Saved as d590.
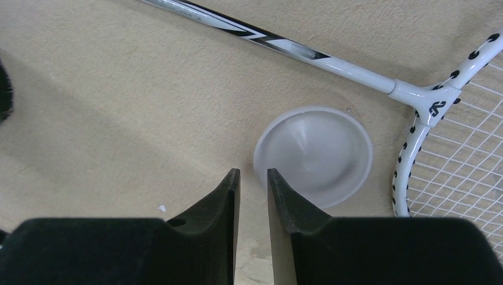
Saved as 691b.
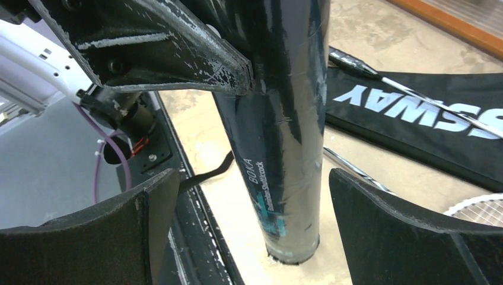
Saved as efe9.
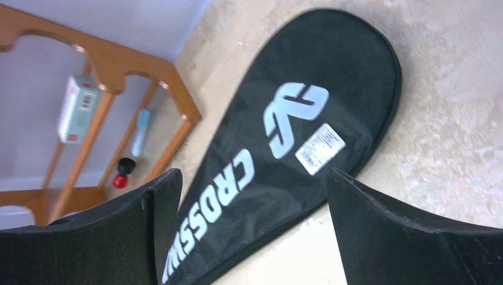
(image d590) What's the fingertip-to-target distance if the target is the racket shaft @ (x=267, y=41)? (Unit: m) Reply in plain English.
The racket shaft @ (x=267, y=41) is 0.071 m away.
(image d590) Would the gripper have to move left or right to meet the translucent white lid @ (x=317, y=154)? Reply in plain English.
The answer is right.
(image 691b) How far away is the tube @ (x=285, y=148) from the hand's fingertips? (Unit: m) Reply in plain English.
It measures 0.023 m.
